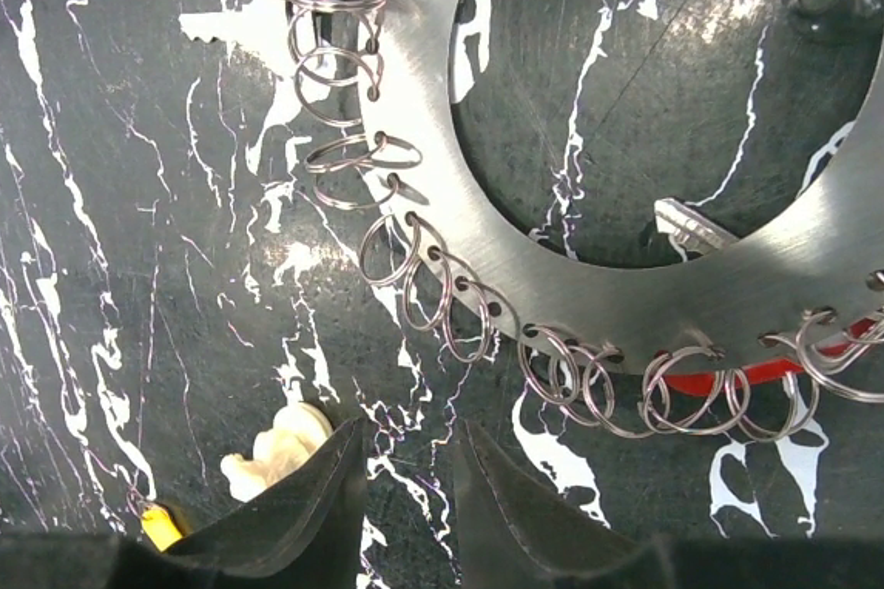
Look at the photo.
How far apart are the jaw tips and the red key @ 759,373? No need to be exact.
8 centimeters
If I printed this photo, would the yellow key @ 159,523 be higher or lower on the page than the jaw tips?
lower
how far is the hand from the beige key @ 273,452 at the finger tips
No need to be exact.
8 centimeters
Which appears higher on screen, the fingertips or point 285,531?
the fingertips
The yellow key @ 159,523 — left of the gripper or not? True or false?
true
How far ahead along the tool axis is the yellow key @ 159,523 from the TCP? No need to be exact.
5 centimeters
